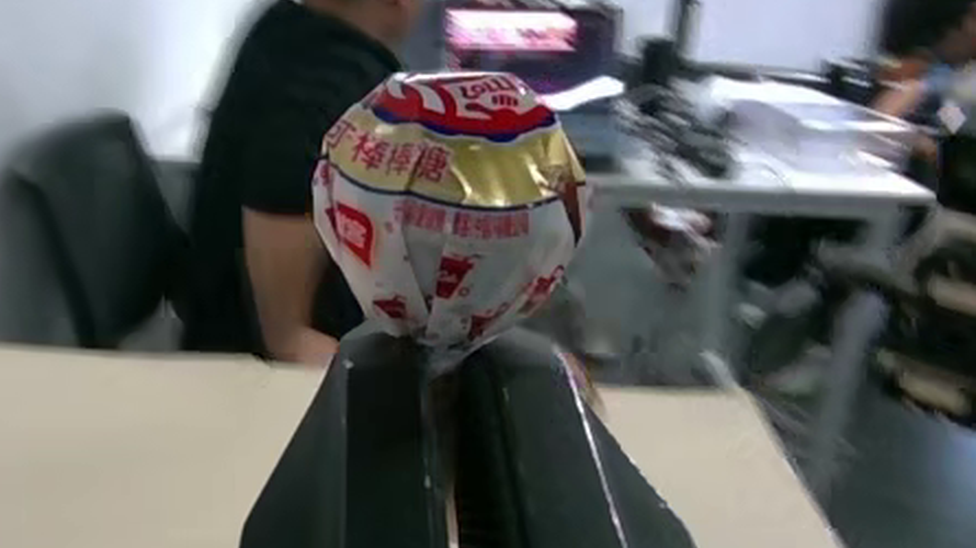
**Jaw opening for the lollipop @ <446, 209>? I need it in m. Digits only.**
0.026

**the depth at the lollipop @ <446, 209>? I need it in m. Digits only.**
0.078

